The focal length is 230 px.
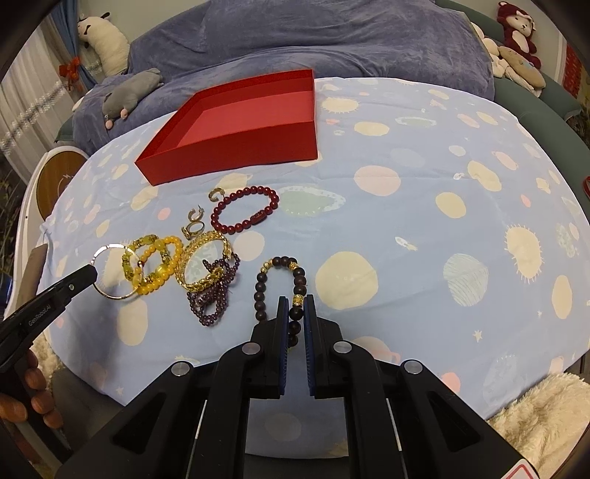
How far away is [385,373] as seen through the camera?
2.71 inches

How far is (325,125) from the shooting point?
11.12 inches

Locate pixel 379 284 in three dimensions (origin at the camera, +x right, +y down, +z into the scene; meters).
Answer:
(0.061, 0.027, 0.158)

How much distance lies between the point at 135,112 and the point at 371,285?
50.37 inches

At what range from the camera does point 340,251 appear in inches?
7.03

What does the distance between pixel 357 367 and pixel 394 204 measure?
0.543ft

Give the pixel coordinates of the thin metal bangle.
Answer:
(113, 271)

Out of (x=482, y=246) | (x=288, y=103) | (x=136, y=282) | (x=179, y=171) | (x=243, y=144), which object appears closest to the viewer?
(x=482, y=246)

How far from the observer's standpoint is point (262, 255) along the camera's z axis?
0.188 metres

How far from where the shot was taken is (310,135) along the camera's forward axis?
0.698ft

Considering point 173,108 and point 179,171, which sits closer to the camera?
point 179,171

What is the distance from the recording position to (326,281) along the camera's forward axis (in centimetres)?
16.7

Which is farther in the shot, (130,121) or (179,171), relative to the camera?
(130,121)

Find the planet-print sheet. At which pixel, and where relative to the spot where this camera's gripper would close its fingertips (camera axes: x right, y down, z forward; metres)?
(406, 221), offset (0.095, -0.060, 0.054)

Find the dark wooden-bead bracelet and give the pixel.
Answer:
[280, 262]

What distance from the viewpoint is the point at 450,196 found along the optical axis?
19.1 cm

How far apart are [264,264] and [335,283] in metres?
0.056

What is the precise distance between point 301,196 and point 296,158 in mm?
56

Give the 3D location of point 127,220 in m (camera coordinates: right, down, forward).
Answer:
(-0.230, -0.038, 0.249)

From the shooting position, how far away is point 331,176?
22.5 centimetres
